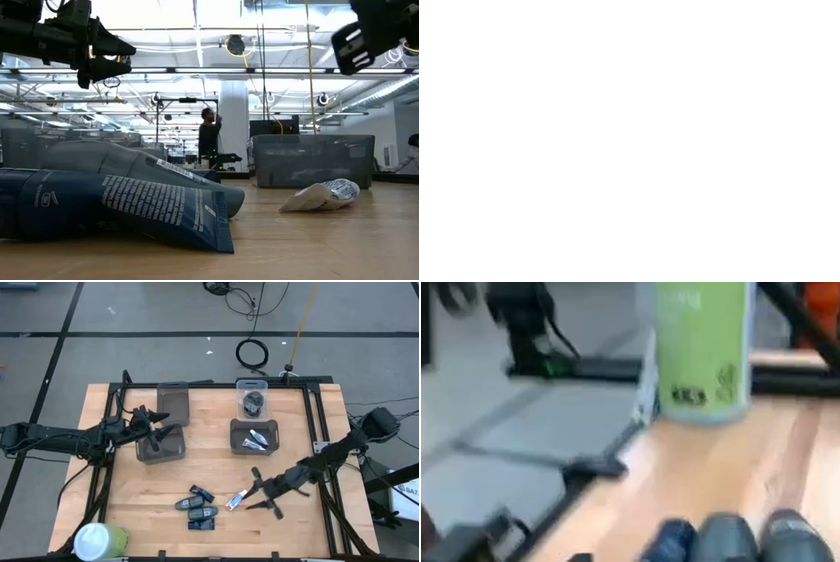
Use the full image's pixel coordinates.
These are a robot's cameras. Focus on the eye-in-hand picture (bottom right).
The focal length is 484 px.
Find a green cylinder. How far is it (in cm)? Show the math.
Pixel: (703, 313)
Opposite edges: (655, 321), (750, 321)
Span in pixels = 750 - 655 = 95 px
Real span ≈ 9.7 cm
Depth = focal length * real span / span in pixels = 484 * 9.7 / 95 = 49.4 cm
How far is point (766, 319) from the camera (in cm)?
60.7
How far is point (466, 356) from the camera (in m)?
3.731
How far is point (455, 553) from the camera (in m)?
0.289
